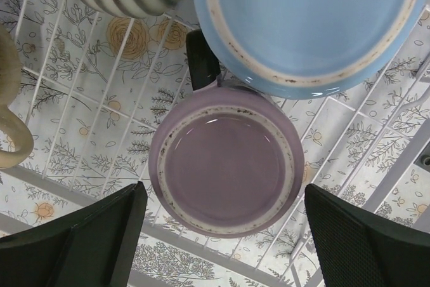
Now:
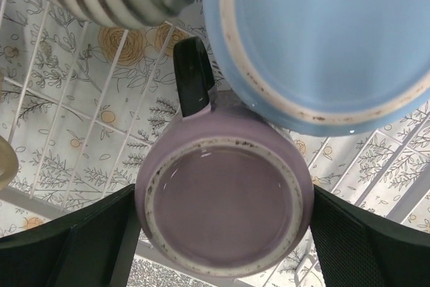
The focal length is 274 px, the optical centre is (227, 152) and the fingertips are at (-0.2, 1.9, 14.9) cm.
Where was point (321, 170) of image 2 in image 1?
[312, 155]
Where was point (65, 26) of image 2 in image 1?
[77, 24]
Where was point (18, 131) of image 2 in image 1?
[32, 121]
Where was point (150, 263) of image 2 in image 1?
[152, 248]
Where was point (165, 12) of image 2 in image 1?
[163, 0]
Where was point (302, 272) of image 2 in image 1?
[297, 256]
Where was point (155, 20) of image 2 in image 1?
[155, 8]
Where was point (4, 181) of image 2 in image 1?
[21, 156]
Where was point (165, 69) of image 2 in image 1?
[166, 62]
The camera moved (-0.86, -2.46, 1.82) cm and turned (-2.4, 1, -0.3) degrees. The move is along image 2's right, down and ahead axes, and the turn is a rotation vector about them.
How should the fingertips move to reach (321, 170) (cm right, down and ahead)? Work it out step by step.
In image 1: (312, 155)
Lens distortion: small
With the camera's turn undone = (312, 155) rotated by (2.4, -1, 0.3) degrees = (307, 144)
Parallax in y = 144 − 170 = -26 px
Pixels from centre = 144 − 152 = -8 px
Depth = (focal length × move down − pixels from centre × move ahead) / parallax = (274 × (-2.46) − (-8) × 1.82) / (-26) = (-674.04 − (-14.56)) / (-26) = -659.48 / (-26) = 25.4 cm
Right of the camera = (x − centre x) × depth / focal length = (321 − 227) × 25.4 / 274 = 8.7 cm
Down from the camera = (y − centre y) × depth / focal length = (170 − 152) × 25.4 / 274 = 1.7 cm
From the fingertips = (right, down, depth) − fingertips = (8.7, 1.7, 25.4) − (-0.2, 1.9, 14.9) = (8.9, -0.2, 10.5) cm
Between the fingers? no
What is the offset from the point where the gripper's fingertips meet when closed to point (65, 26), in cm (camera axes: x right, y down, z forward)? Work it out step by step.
In image 1: (77, 24)
Lens distortion: small
With the camera's turn undone = (77, 24) rotated by (2.4, -1, 0.3) degrees = (68, 8)
Parallax in y = 8 − 26 = -18 px
Pixels from centre = 8 − 152 = -144 px
Depth = (focal length × move down − pixels from centre × move ahead) / parallax = (274 × (-2.46) − (-144) × 1.82) / (-18) = (-674.04 − (-262.08)) / (-18) = -411.96 / (-18) = 22.9 cm
Right of the camera ≈ -13.8 cm
Down from the camera ≈ -10.6 cm
From the fingertips = (right, down, depth) − fingertips = (-13.8, -10.6, 22.9) − (-0.2, 1.9, 14.9) = (-13.6, -12.5, 8.0) cm
Between the fingers? no
